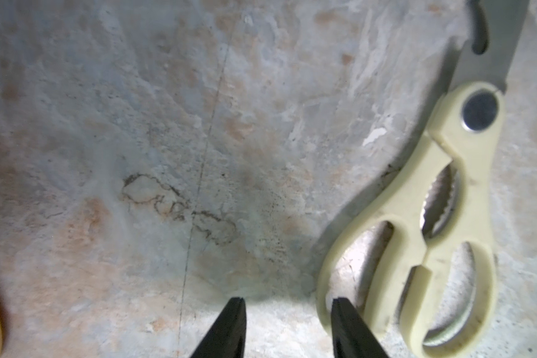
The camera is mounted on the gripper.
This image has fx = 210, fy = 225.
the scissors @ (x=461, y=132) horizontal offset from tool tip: right by 7.2 cm
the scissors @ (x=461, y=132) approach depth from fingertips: 2.6 cm
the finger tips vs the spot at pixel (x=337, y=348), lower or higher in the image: higher
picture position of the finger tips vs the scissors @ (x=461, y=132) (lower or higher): lower
